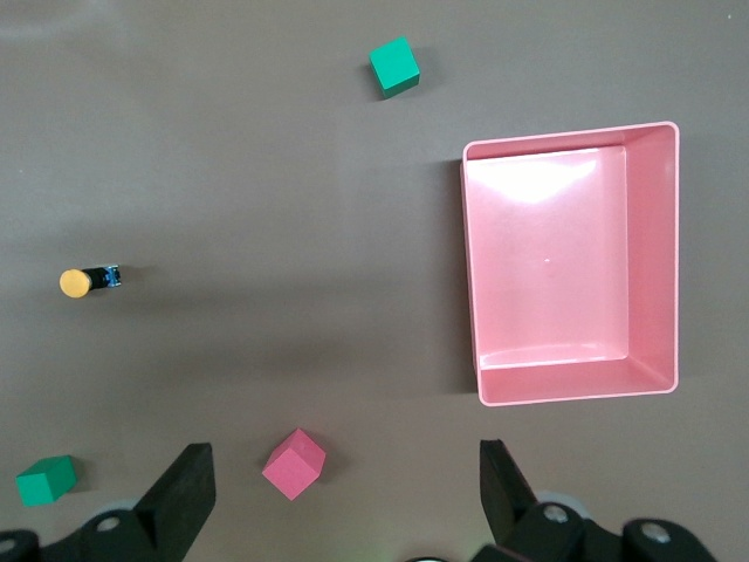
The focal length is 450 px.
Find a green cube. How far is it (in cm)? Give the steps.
Pixel: (393, 63)
Opposite edges: (385, 45), (404, 89)
Apparent span = sqrt((404 - 385)**2 + (89 - 45)**2) = 48 px
True span ~ 5.6 cm
Depth = focal length * true span / apparent span = 450 * 5.6 / 48 = 52.5 cm
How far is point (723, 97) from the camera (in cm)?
57.9
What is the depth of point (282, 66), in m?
0.602
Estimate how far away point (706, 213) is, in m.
0.604
